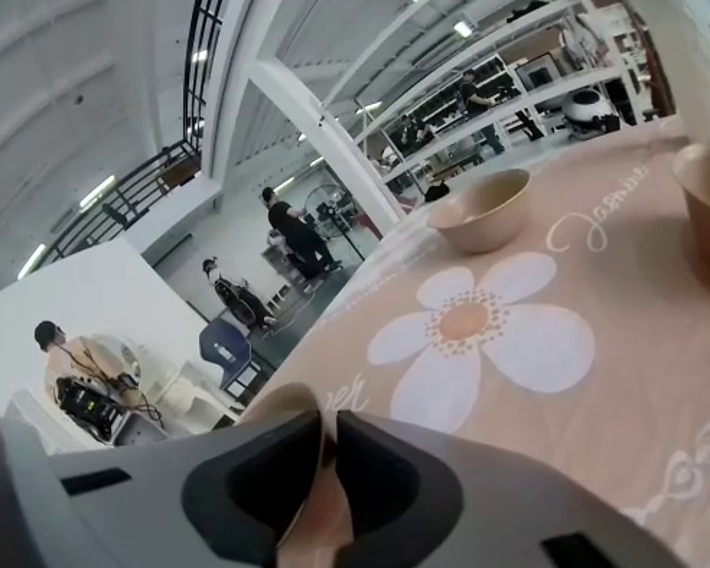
From the camera, how far is the surface at 442,330, in cm? Use a full sentence.
Answer: The camera sees the surface at 442,330 at a depth of 17.6 cm.
From the camera, how far is the surface at 514,320, in cm? Use a full sentence.
Answer: The camera sees the surface at 514,320 at a depth of 13.7 cm.
From the camera, how far is the surface at 208,248, in cm? Use a full sentence.
Answer: The camera sees the surface at 208,248 at a depth of 416.4 cm.
From the camera, how far is the surface at 393,274, in cm? Use a full sentence.
Answer: The camera sees the surface at 393,274 at a depth of 32.3 cm.
From the camera, how far is the surface at 435,397, in cm? Use a full sentence.
Answer: The camera sees the surface at 435,397 at a depth of 13.3 cm.
